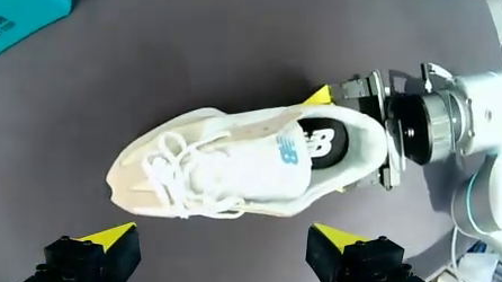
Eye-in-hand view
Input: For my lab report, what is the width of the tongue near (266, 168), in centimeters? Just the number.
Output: 5.1
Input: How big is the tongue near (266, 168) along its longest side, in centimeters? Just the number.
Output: 10.0
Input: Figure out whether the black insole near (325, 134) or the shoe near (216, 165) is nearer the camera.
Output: shoe
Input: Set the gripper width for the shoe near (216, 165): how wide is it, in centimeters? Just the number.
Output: 8.9
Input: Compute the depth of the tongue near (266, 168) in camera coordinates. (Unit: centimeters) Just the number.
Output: 19.1
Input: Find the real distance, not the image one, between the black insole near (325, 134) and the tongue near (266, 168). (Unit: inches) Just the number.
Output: 4.0
